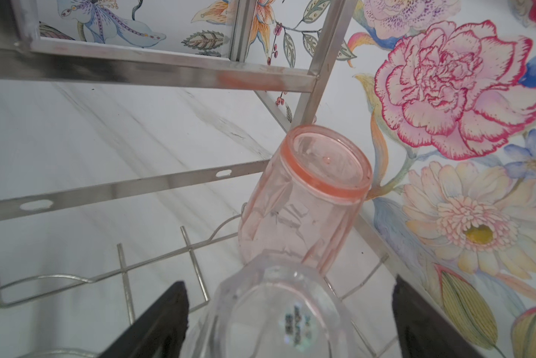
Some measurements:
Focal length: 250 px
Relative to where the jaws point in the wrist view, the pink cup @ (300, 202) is 0.004 m up.
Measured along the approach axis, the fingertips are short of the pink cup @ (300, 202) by 0.046 m.
